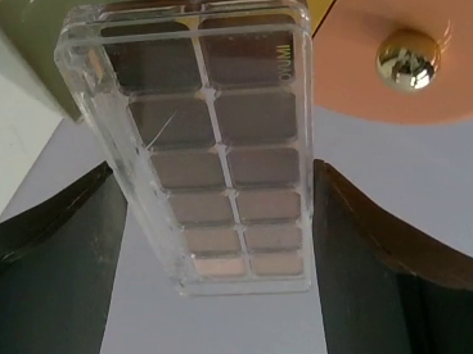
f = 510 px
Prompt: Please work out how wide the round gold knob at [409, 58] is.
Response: Looks like 21 millimeters.

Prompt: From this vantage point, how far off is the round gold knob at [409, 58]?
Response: Looks like 179 millimeters.

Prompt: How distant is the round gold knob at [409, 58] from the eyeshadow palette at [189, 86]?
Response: ~99 millimeters

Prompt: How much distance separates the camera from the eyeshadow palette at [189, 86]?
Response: Depth: 112 millimeters.

